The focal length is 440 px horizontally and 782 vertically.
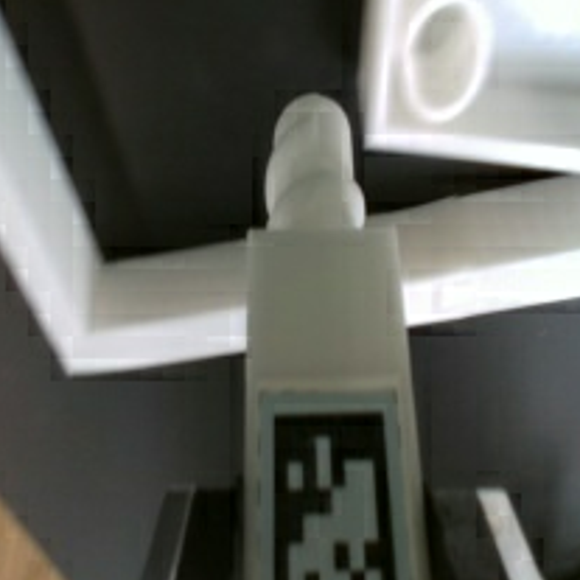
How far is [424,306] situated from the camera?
226 mm

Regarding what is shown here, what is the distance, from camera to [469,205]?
22.9 centimetres

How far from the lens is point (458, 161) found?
223mm

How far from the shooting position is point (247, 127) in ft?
0.72

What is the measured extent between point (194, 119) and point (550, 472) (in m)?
0.31

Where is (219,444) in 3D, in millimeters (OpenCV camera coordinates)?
(-54, 67, 342)

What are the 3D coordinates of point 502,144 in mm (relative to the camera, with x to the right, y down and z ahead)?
(89, -34, 184)

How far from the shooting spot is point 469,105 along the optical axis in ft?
0.62

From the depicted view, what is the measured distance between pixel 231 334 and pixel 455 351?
148 millimetres

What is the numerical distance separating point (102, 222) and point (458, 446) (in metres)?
0.26

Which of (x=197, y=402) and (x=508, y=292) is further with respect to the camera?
(x=197, y=402)

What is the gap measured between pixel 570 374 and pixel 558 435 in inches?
1.75

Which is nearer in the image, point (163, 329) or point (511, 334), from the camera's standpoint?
point (163, 329)

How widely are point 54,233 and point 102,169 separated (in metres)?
0.03

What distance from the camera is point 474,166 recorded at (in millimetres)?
224

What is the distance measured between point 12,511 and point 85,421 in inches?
4.95

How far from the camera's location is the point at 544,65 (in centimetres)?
19.6

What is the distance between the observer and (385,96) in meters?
0.17

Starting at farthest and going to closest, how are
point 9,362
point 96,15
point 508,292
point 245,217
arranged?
1. point 9,362
2. point 245,217
3. point 508,292
4. point 96,15

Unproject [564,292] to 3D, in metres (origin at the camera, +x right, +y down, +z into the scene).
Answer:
(0.137, 0.001, 0.218)

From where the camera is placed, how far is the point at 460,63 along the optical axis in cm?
17.7

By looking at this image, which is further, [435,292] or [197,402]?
[197,402]

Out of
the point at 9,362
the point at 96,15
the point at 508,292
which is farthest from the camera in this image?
the point at 9,362
